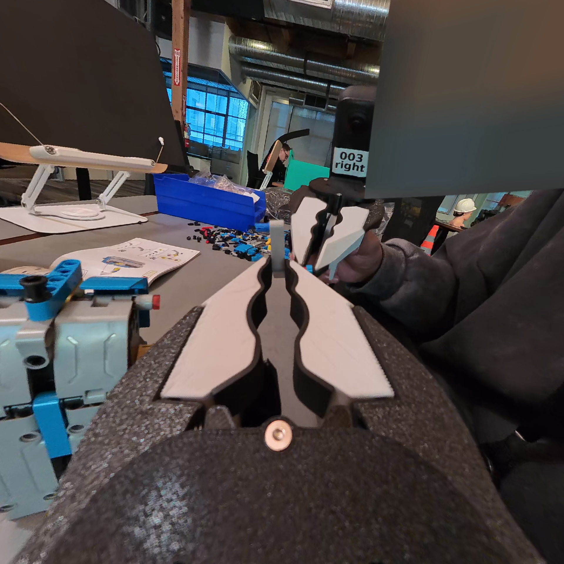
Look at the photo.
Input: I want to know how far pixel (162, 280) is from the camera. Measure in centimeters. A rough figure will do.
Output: 35 centimetres.
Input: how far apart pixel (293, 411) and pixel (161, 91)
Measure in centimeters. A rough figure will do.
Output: 74 centimetres.
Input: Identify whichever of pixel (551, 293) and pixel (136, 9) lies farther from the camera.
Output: Pixel (136, 9).
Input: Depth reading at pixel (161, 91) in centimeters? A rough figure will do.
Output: 57 centimetres.
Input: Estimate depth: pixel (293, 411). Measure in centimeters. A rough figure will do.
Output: 20 centimetres.
